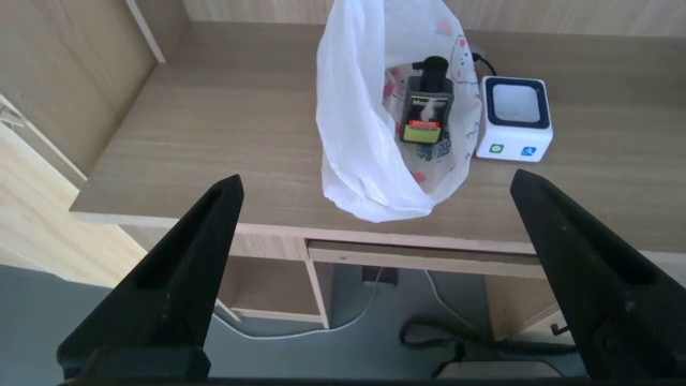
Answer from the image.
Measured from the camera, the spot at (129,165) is 53 centimeters away.
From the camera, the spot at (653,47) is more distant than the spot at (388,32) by 14 centimeters.
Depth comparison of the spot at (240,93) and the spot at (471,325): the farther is the spot at (471,325).
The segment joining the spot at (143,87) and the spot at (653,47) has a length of 97 centimeters.
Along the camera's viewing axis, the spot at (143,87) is 65 centimeters out.
